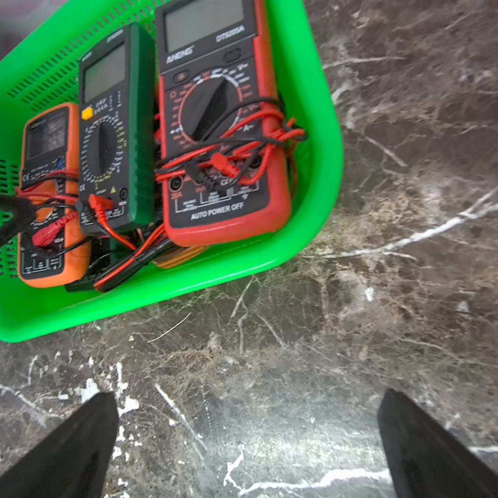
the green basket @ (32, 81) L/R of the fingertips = left
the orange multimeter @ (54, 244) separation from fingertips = 26 centimetres
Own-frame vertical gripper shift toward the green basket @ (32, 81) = up
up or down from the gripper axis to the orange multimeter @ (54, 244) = down
